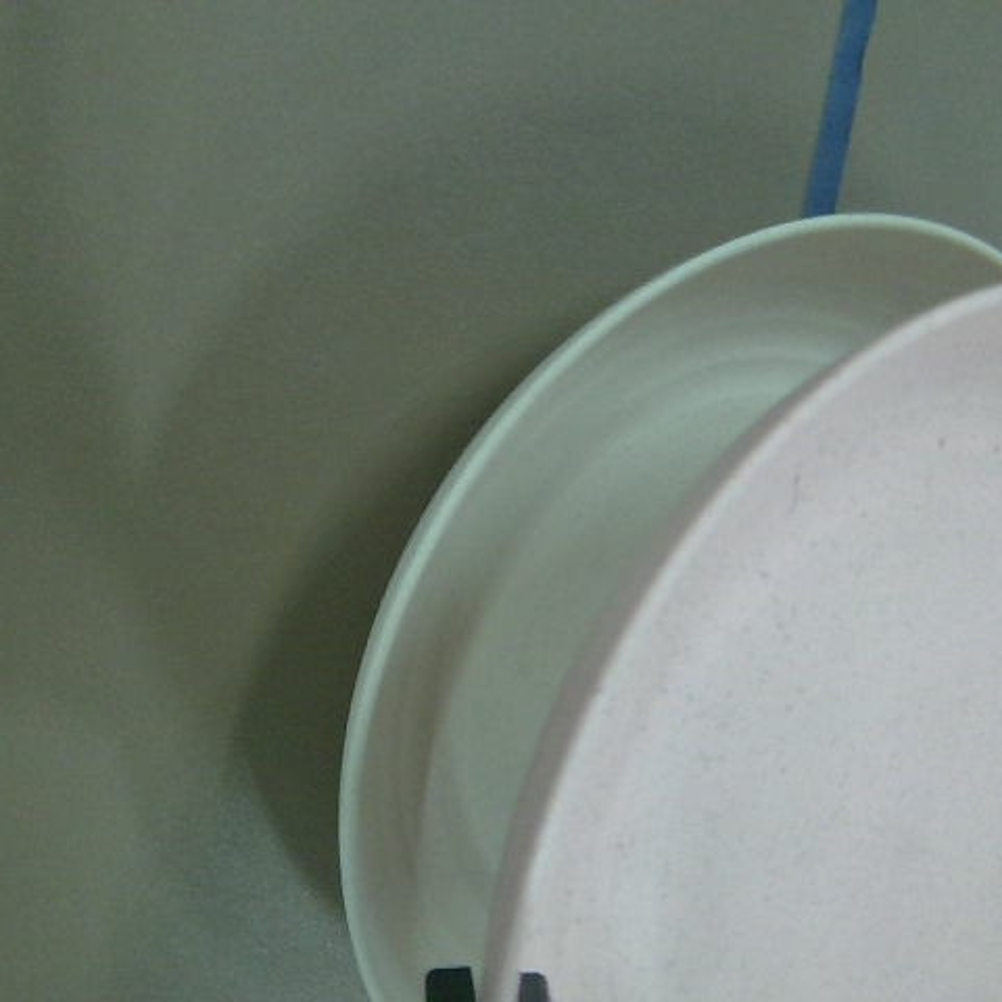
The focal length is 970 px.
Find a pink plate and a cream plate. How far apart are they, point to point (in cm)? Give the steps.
Pink plate: pixel (856, 729), depth ≈ 18.3 cm
Cream plate: pixel (587, 545), depth ≈ 20.4 cm
Gap in the image plane ≈ 5.8 cm
Depth gap = 20.4 - 18.3 = 2.1 cm
Straight-line distance = √(gap in the image plane² + depth gap²) = √(5.8² + 2.1²) = 6.2 cm
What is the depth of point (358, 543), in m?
0.198
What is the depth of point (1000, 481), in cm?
18.5
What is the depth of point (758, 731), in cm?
17.5
